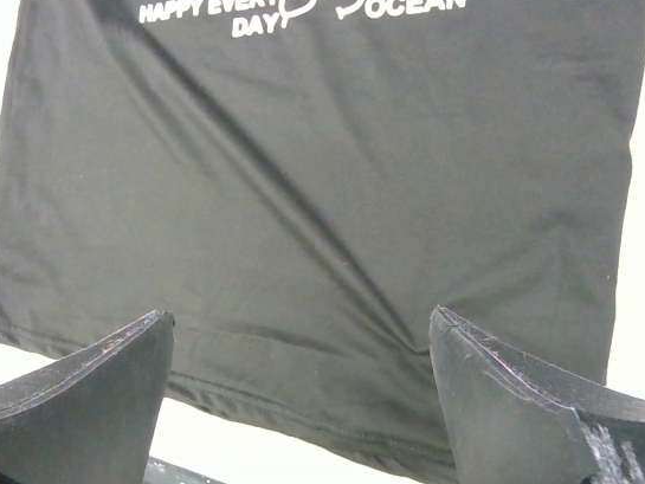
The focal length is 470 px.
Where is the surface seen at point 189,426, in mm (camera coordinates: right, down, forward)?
(-93, 129, 318)

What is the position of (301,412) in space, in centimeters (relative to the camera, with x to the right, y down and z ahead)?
(-1.3, 10.7, 28.7)

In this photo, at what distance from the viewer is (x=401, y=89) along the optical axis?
279 mm

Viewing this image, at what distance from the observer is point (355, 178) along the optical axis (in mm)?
285

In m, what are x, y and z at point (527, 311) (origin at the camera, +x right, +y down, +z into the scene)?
(0.109, 0.037, 0.245)

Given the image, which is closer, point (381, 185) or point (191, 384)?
point (381, 185)

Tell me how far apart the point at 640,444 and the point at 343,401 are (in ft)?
0.783

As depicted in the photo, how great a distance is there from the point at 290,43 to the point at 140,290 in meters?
0.203

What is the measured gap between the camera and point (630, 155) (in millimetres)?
235

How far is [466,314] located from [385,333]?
4.8cm

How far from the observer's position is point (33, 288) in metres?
0.378

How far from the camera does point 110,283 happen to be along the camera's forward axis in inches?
13.77

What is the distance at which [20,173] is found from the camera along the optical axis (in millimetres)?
393

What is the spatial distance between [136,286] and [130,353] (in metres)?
0.243

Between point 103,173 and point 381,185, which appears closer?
point 381,185

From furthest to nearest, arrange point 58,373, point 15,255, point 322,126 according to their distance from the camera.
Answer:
point 15,255, point 322,126, point 58,373

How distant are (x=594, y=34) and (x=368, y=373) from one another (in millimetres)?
219

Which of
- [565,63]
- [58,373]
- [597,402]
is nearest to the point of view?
[597,402]

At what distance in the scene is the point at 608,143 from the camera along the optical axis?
0.783ft

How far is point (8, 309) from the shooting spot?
38.5 centimetres

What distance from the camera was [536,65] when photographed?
0.253 meters

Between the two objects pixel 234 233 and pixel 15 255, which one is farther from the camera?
pixel 15 255

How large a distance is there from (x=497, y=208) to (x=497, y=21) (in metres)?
0.105
